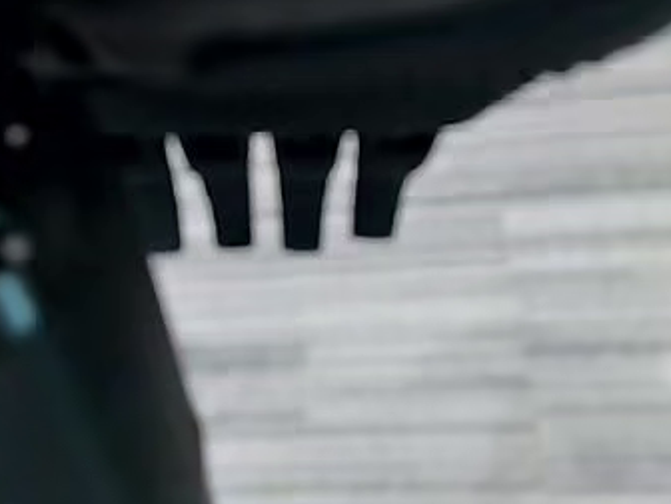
**Figure out whether pixel (508, 447) or pixel (318, 93) is nearer the camera.**
pixel (318, 93)

**Is the separation between pixel (510, 355) and the camera under 30 centimetres?**
no

**If you measured straight from pixel (510, 355) to pixel (302, 307) with a ruler, what would you get? Measure in cm. No need to be exact. Don't use digits.**
twenty-one centimetres

**Pixel (402, 439) — depth? Measure in cm. No need to be exact. Don't use digits.**
fifty-nine centimetres

**What distance is pixel (346, 329) from the camera at? Measure in cm. No need to be exact. Don't use digits.**
sixty-three centimetres

